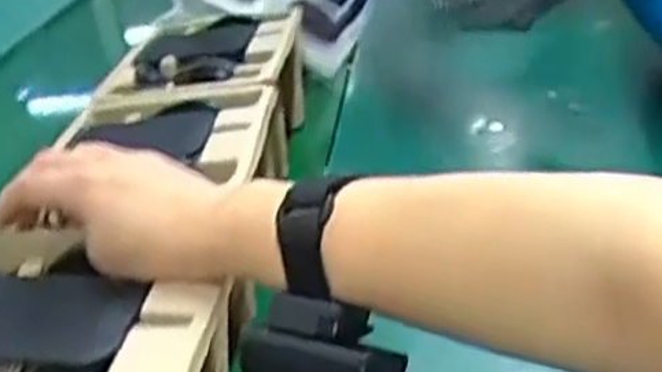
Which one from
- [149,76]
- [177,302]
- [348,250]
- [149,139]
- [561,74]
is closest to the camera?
[348,250]

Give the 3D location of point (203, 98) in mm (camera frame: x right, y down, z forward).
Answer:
(-96, -67, 746)

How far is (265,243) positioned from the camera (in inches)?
17.23

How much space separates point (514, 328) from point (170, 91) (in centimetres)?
47.5

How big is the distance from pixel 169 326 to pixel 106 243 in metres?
0.06

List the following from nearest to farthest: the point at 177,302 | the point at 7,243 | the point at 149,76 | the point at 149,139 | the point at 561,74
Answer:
the point at 177,302 → the point at 7,243 → the point at 149,139 → the point at 149,76 → the point at 561,74

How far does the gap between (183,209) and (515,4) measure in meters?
0.46

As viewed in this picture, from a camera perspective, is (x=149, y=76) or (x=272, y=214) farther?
(x=149, y=76)

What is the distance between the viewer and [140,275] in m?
0.48

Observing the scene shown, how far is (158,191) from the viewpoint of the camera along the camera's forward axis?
0.47m

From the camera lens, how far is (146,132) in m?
0.68

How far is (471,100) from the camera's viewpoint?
1.05 metres

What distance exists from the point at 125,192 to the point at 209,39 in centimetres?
46.2

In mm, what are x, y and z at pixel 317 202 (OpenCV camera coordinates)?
(-6, 7, 423)

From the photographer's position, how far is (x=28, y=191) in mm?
500

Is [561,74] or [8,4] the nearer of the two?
[561,74]

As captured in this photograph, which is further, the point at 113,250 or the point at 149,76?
the point at 149,76

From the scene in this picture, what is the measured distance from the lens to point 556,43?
949mm

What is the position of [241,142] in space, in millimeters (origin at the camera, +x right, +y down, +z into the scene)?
(-58, -28, 631)

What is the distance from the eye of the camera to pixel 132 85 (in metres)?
0.81

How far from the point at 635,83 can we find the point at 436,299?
2.281 ft

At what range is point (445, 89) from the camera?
1045mm
